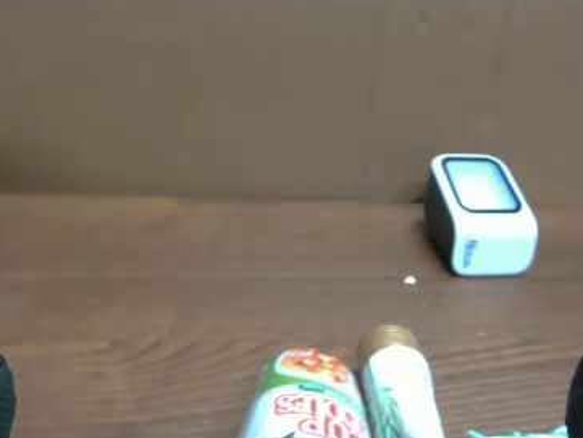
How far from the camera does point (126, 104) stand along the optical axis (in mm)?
600

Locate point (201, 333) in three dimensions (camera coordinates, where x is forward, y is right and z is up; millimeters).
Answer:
(444, -76, -96)

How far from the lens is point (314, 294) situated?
1.640ft

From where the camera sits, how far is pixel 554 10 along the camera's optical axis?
23.00 inches

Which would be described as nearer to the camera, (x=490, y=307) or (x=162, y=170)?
(x=490, y=307)

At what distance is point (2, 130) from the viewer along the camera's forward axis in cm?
60.4

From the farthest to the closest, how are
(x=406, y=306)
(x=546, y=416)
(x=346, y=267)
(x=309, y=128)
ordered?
(x=309, y=128), (x=346, y=267), (x=406, y=306), (x=546, y=416)

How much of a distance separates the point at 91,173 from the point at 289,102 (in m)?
0.26

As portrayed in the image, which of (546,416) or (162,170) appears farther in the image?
(162,170)

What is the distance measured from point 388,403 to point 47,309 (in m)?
0.30

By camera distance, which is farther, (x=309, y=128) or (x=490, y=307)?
(x=309, y=128)

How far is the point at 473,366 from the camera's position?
434 mm

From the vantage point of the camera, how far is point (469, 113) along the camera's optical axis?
24.99 inches

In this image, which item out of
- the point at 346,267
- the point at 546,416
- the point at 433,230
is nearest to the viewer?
the point at 546,416

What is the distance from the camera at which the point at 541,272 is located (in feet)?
1.84

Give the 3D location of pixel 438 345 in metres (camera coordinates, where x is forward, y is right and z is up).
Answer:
(0.452, 0.125, -0.107)

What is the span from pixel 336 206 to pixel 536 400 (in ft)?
1.07

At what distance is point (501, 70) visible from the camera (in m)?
0.61

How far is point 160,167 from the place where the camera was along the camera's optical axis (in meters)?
0.64

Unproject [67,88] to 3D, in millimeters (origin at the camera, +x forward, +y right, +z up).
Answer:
(587, -256, 149)

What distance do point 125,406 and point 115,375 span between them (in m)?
0.03

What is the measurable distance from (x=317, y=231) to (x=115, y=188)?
258 millimetres

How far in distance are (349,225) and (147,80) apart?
0.29 metres
